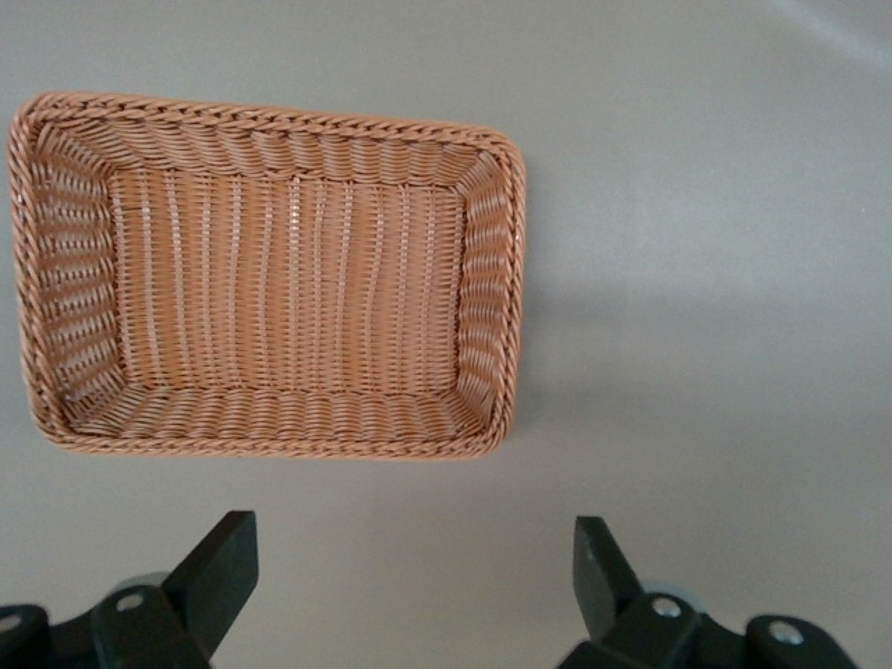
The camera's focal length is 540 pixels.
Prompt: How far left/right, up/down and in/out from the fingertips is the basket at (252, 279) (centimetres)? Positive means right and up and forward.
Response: -14.8, 8.7, 27.5

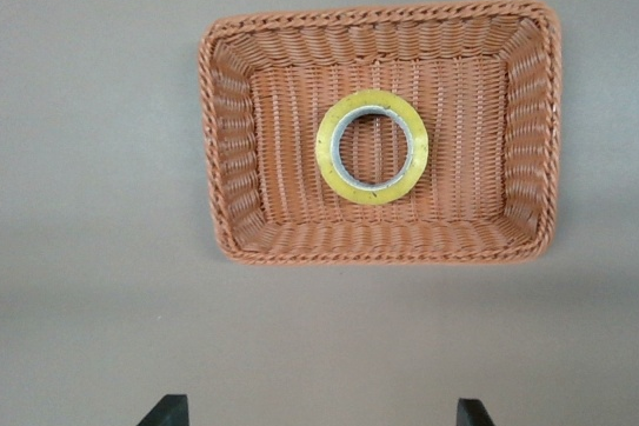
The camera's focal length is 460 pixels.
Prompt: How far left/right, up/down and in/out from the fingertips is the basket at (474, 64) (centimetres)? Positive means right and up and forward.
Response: 13.8, 22.9, 33.1

